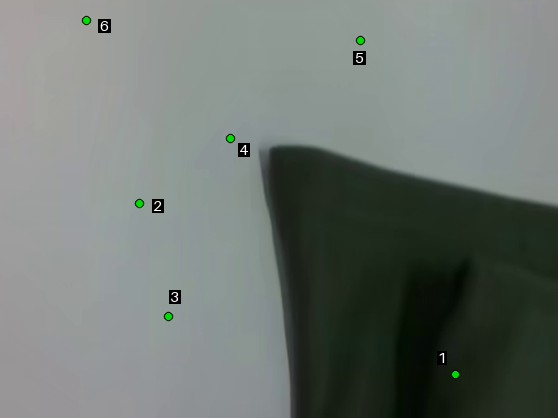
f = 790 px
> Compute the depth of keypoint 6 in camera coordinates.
222 mm
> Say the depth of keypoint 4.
240 mm
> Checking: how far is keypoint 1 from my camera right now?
250 mm
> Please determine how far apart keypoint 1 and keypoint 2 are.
113 mm
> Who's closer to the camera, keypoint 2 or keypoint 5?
Keypoint 2
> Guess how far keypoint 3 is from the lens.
208 mm
